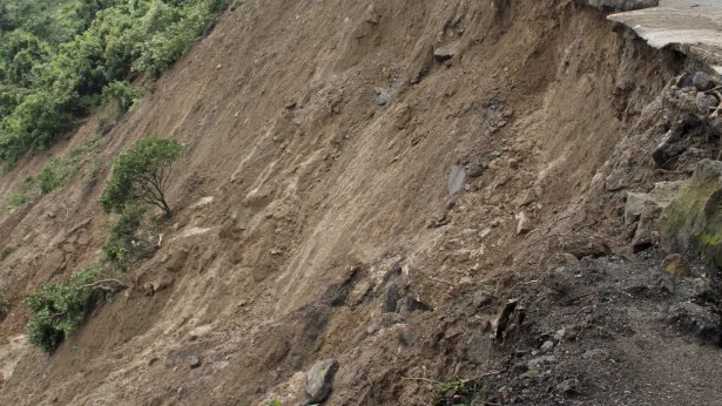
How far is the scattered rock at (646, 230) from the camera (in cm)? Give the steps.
Edges: (653, 208), (639, 251)
Actual span: about 34.0 cm
Span in pixels = sqrt((653 - 639)^2 + (251 - 208)^2) = 45 px
Focal length: about 740 px
Distance = focal length * actual span / span in pixels = 740 * 34.0 / 45 = 559.1 cm
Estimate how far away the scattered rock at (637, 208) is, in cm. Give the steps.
Edges: (625, 204), (656, 204)
Actual span: about 24.9 cm
Span in pixels = 656 - 625 = 31 px
Distance = focal length * actual span / span in pixels = 740 * 24.9 / 31 = 594.4 cm
